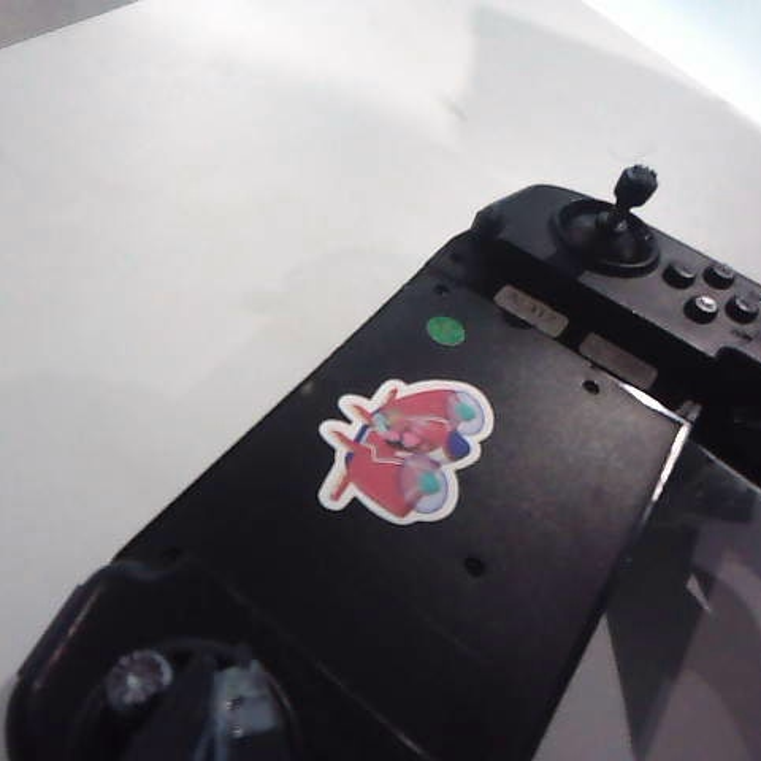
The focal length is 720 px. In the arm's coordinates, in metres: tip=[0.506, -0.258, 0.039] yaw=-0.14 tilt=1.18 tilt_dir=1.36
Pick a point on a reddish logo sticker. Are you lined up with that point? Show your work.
Reddish logo sticker: at (406, 439)
Going straight down, the gripper lands: below the image
Error right in the image ≈ 0.041 m
Error up in the image ≈ 0.064 m
Image right, in the arm's axes = (cos(yaw), sin(yaw)) = (cos(-0.14), sin(-0.14)) = (0.990, -0.140)
Image up, in the arm's axes = (-sin(yaw), cos(yaw)) = (0.140, 0.990)
Move = error right × image right + error up × image up = 0.041 × (0.990, -0.140) + 0.064 × (0.140, 0.990) = (0.050, 0.058) m
Goal = tip + move = (0.506, -0.258) + (0.050, 0.058) = (0.556, -0.200) m
Distance to move = √(0.050² + 0.058²) = 0.077 m
Lined up (within 0.02 m)? 0.077 ≥ 0.02, so no
